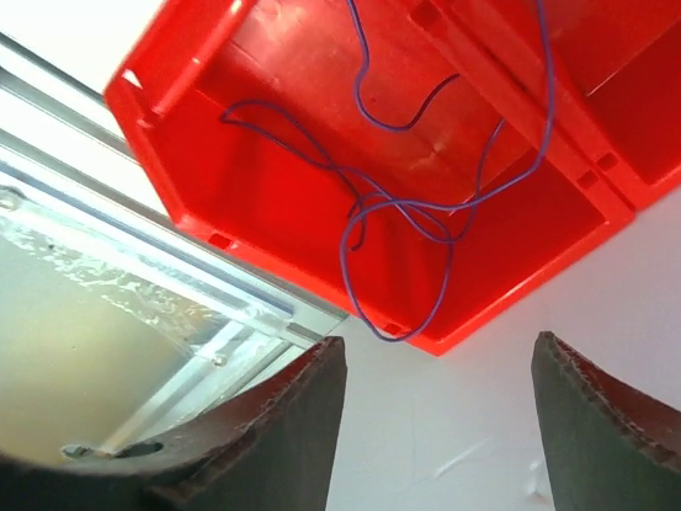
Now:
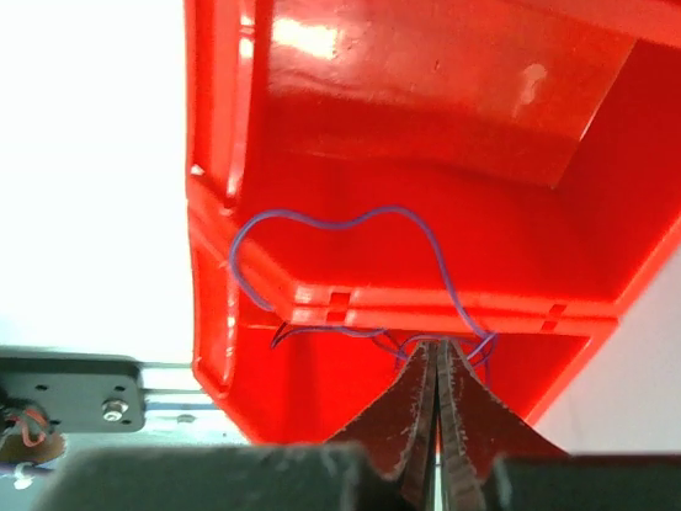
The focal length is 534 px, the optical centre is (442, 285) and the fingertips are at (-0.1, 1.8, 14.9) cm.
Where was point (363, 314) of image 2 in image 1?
[457, 38]
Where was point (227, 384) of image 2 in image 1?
[158, 116]
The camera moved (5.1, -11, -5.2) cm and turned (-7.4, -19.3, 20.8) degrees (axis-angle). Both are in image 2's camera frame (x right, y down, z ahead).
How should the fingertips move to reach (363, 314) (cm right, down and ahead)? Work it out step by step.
In image 1: (457, 38)
Lens distortion: small
With the camera's turn undone = (457, 38) rotated by (7.4, 19.3, -20.8) degrees = (533, -85)
Disparity in y = -85 - 314 = -399 px
Pixels from centre = -85 - 285 = -370 px
Depth = (focal length × move down - pixels from centre × move ahead) / disparity = (534 × (-11) - (-370) × (-5.2)) / (-399) = (-5874 - 1924) / (-399) = -7798 / (-399) = 19.5 cm
Right of the camera = (x - centre x) × depth / focal length = (363 - 442) × 19.5 / 534 = -2.9 cm
Down from the camera = (y - centre y) × depth / focal length = (314 - 285) × 19.5 / 534 = 1.1 cm
Offset = (right, down, depth) - fingertips = (-2.9, 1.1, 19.5) - (-0.1, 1.8, 14.9) = (-2.8, -0.7, 4.6) cm
Between the fingers? no
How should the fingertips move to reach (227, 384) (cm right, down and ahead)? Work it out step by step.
In image 1: (158, 116)
Lens distortion: small
With the camera's turn undone = (158, 116) rotated by (7.4, 19.3, -20.8) degrees = (303, 138)
Disparity in y = 138 - 384 = -246 px
Pixels from centre = 138 - 285 = -147 px
Depth = (focal length × move down - pixels from centre × move ahead) / disparity = (534 × (-11) - (-147) × (-5.2)) / (-246) = (-5874 - 764.4) / (-246) = -6638.4 / (-246) = 27.0 cm
Right of the camera ≈ -11.0 cm
Down from the camera ≈ 5.1 cm
Offset = (right, down, depth) - fingertips = (-11.0, 5.1, 27.0) - (-0.1, 1.8, 14.9) = (-10.9, 3.3, 12.1) cm
Between the fingers? no
